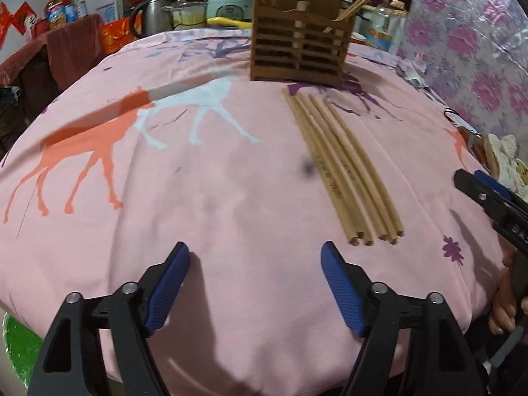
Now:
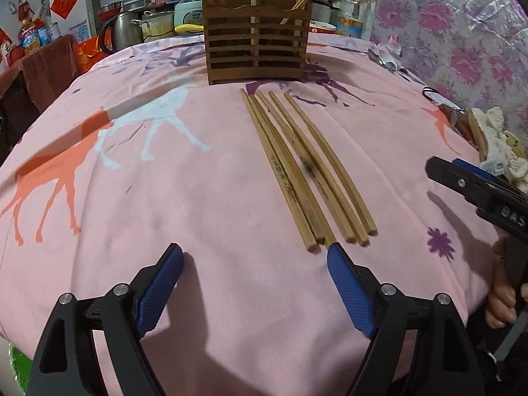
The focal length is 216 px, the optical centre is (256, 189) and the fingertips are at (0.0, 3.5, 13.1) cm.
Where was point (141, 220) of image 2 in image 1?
[192, 203]
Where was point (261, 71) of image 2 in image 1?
[301, 74]
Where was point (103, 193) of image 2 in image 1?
[148, 171]
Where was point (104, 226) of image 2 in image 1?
[149, 205]
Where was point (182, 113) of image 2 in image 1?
[227, 104]
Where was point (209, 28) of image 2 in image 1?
[257, 26]
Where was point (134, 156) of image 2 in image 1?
[182, 139]
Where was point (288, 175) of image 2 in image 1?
[333, 175]
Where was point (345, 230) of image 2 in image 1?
[379, 228]
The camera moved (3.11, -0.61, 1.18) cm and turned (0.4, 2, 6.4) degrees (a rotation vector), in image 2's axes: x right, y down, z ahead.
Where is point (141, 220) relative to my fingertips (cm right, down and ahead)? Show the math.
In image 1: (192, 203)
Lens distortion: too large to triangulate
Depth by eye ~ 13.1 cm
Right of the camera ~ -7.8 cm
Down from the camera ~ 2.2 cm
Offset = (right, down, depth) - fingertips = (-7.8, 2.2, 13.1) - (0.0, 3.5, 13.1) = (-7.8, -1.3, 0.0) cm
Would closing now pinch that exact spot? no
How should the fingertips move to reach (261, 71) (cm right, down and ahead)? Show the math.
In image 1: (301, 74)
Lens distortion: too large to triangulate
Depth by eye ~ 27.6 cm
Right of the camera ~ 0.8 cm
Down from the camera ~ -16.9 cm
Offset = (right, down, depth) - fingertips = (0.8, -16.9, 27.6) - (0.0, 3.5, 13.1) = (0.8, -20.4, 14.5) cm
Would closing now pinch that exact spot? no
